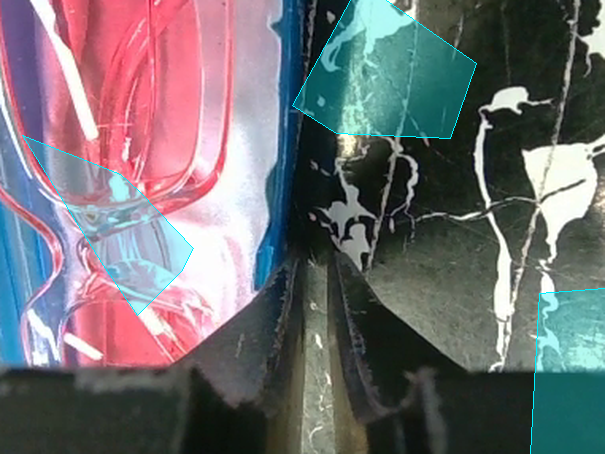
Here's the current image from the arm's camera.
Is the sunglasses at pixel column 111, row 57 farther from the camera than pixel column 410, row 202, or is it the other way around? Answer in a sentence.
Ranking the sunglasses at pixel column 111, row 57 and pixel column 410, row 202 by depth, the farther comes out as pixel column 410, row 202.
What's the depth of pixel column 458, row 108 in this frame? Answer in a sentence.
Relative to the camera, pixel column 458, row 108 sits at a depth of 12.0 centimetres.
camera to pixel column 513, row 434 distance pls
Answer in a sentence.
From the viewpoint of this photo, pixel column 513, row 434 is 3.7 centimetres away.
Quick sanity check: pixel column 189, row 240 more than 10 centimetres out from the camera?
Yes.
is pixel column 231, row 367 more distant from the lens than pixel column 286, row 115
No.
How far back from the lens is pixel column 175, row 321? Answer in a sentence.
In this image, the depth of pixel column 175, row 321 is roughly 14.3 centimetres.
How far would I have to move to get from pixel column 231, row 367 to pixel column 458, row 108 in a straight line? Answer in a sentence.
As the crow flies, pixel column 231, row 367 to pixel column 458, row 108 is 6.9 centimetres.
